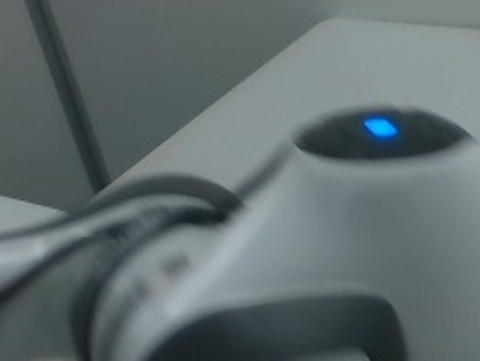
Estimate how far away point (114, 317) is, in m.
0.485
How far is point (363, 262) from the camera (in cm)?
46.9
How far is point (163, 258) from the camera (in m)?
0.492
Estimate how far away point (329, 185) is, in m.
0.463
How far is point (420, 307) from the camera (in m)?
0.480
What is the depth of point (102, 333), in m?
0.491
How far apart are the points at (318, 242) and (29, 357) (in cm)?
16.9
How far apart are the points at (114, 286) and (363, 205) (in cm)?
11.0
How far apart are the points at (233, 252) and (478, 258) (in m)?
0.098
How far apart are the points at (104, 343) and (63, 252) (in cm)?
7.4
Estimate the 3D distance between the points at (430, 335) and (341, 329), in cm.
4.5
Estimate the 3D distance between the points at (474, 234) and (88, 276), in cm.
16.5
